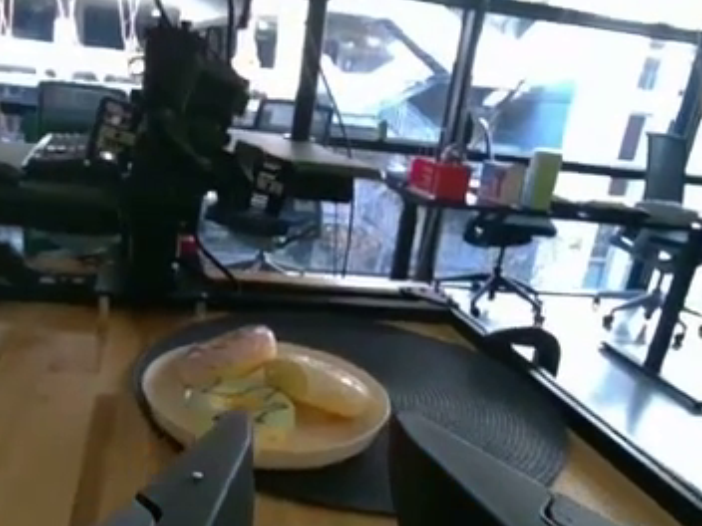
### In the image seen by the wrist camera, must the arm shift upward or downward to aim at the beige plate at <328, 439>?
Down.

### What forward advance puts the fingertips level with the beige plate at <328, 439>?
Roughly 31.6 cm.

